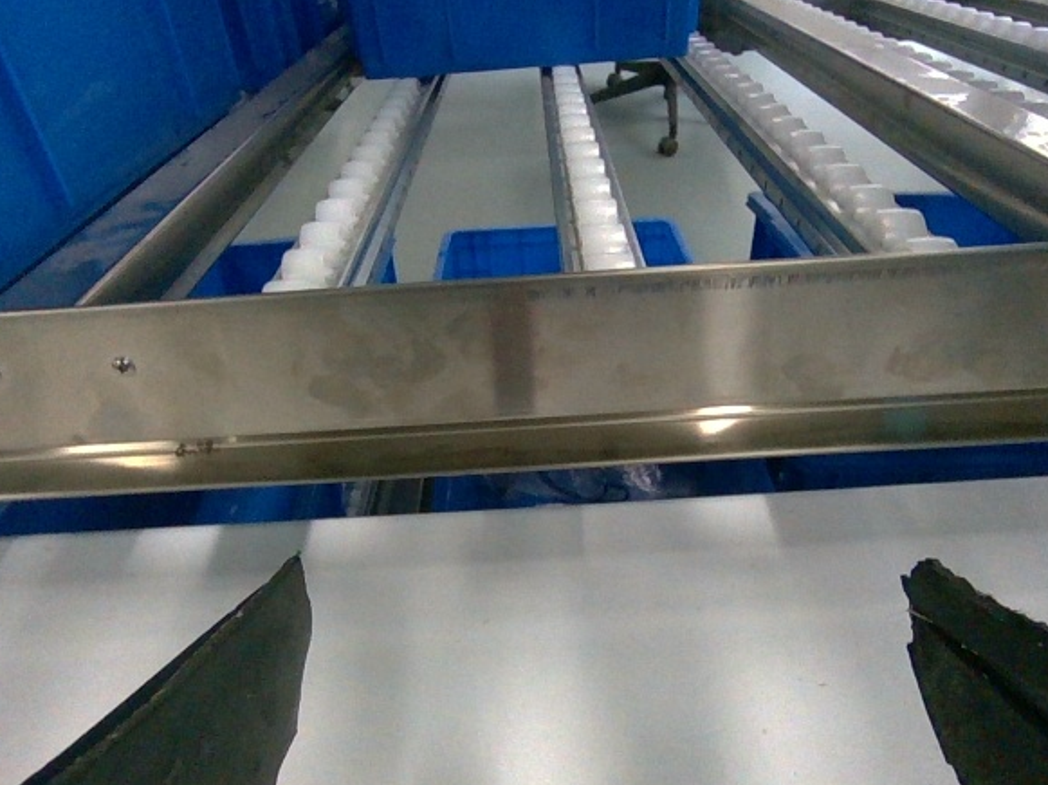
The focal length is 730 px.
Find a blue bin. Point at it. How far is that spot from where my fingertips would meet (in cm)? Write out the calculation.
Where the fingertips would meet: at (600, 605), depth: about 10.0 cm
Blue bin: at (410, 33), depth: about 68.3 cm
Ahead = object depth - fingertip depth = 68.3 - 10.0 = 58.3 cm
Right of the fingertips: about -12.8 cm
Down from the fingertips: about -40.8 cm
Straight-line distance = sqrt(ahead^2 + right^2 + down^2) = sqrt(58.3^2 + (-12.8)^2 + (-40.8)^2) = 72.3 cm
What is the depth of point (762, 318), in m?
0.275
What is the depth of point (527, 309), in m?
0.272
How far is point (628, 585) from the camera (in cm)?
37.8
